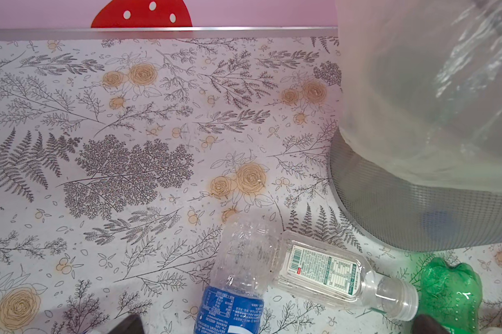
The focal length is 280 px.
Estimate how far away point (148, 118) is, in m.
0.386
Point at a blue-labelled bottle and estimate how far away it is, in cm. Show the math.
Position in the image: (241, 273)
Endpoints: (201, 301), (261, 318)
Apparent size = sqrt((261 - 201)^2 + (318 - 301)^2) = 62 px
Physical size: about 5.9 cm
Distance from the camera = focal length * physical size / apparent size = 280 * 5.9 / 62 = 26.6 cm
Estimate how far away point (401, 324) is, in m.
0.334
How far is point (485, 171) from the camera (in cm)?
13.2
